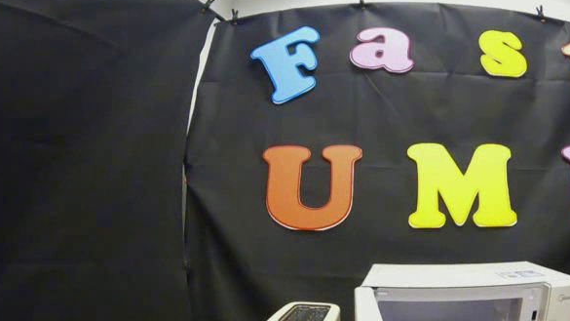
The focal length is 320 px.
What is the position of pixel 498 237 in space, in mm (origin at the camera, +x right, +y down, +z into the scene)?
(634, 245, 745)

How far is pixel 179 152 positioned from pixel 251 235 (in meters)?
0.405

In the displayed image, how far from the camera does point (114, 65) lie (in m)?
0.856

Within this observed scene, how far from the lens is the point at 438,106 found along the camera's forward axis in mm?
939

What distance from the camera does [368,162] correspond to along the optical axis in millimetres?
952

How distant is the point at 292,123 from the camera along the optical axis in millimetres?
1068

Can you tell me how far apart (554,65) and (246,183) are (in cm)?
127.8

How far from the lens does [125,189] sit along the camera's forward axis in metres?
0.846

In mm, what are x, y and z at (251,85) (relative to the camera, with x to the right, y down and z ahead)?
(-132, -324, 1153)

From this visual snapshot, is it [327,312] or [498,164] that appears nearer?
[327,312]

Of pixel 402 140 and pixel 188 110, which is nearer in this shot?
pixel 402 140

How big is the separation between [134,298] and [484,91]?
53.66 inches

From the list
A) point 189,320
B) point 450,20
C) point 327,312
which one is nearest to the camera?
point 327,312

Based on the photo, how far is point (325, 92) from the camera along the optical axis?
3.518ft

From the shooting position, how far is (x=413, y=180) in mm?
888

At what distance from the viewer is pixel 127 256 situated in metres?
0.798

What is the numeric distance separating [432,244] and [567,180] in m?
0.536

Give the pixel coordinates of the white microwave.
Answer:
(492, 311)
